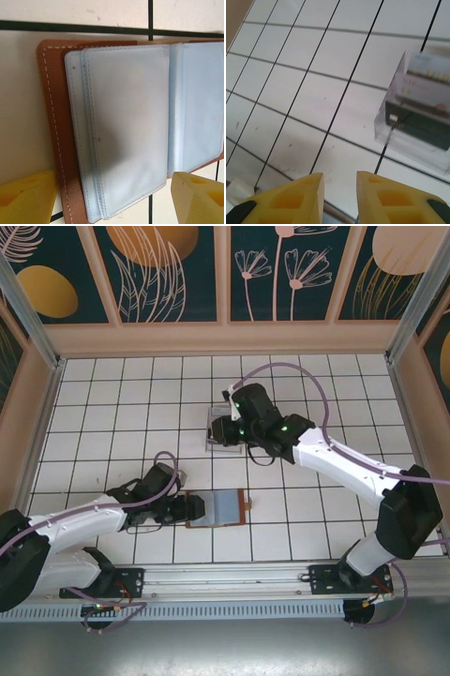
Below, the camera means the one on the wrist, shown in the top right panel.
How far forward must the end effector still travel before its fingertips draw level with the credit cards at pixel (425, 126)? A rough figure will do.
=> 13 centimetres
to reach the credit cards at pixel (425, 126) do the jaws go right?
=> Yes
